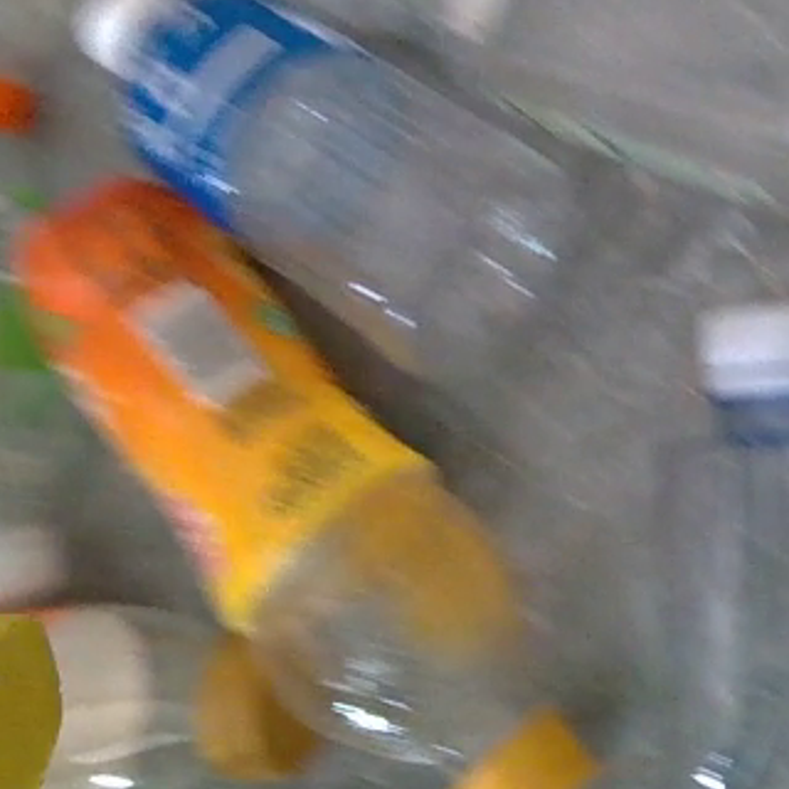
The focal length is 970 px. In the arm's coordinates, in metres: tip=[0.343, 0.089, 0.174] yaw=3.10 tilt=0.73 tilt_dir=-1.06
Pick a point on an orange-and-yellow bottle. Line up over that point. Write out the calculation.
Orange-and-yellow bottle: at (277, 454)
Spot straight below the gripper: (783, 539)
Offset right in the image ≈ -0.115 m
Offset up in the image ≈ 0.017 m
Image right, in the arm's axes = (cos(yaw), sin(yaw)) = (cos(3.10), sin(3.10)) = (-0.999, 0.042)
Image up, in the arm's axes = (-sin(yaw), cos(yaw)) = (-0.042, -0.999)
Move = offset right * image right + offset up * image up = -0.115 * (-0.999, 0.042) + 0.017 * (-0.042, -0.999) = (0.114, -0.022) m
Goal = tip + move = (0.343, 0.089) + (0.114, -0.022) = (0.457, 0.067) m
Distance to move = sqrt(0.114^2 + (-0.022)^2) = 0.116 m
Lined up to begin with (within 0.02 m)? 0.116 >= 0.02, so no
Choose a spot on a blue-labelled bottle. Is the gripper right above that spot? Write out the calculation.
Blue-labelled bottle: at (326, 159)
Spot straight below the gripper: (783, 539)
Offset right in the image ≈ -0.102 m
Offset up in the image ≈ 0.089 m
Image right, in the arm's axes = (cos(yaw), sin(yaw)) = (cos(3.10), sin(3.10)) = (-0.999, 0.042)
Image up, in the arm's axes = (-sin(yaw), cos(yaw)) = (-0.042, -0.999)
Move = offset right * image right + offset up * image up = -0.102 * (-0.999, 0.042) + 0.089 * (-0.042, -0.999) = (0.098, -0.093) m
Goal = tip + move = (0.343, 0.089) + (0.098, -0.093) = (0.441, -0.004) m
Distance to move = sqrt(0.098^2 + (-0.093)^2) = 0.135 m
Lined up (within 0.02 m)? 0.135 >= 0.02, so no
